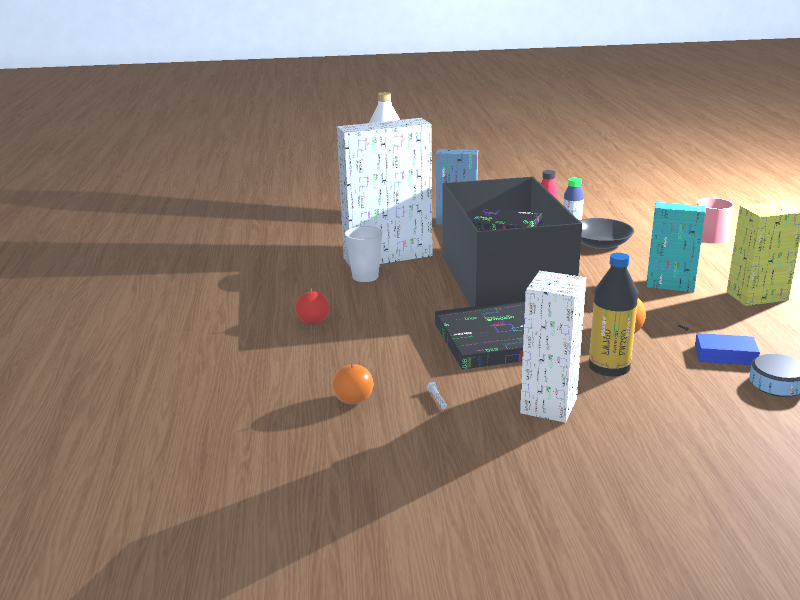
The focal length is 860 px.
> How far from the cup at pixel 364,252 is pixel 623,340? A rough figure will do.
Around 0.6 meters, point to point.
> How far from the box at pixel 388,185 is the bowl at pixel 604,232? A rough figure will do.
Around 0.5 meters, point to point.
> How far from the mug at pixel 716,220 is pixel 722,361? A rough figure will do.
Around 0.6 meters, point to point.
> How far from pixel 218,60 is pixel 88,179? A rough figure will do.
Around 2.0 meters, point to point.
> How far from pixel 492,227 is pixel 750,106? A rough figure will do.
Around 1.9 meters, point to point.
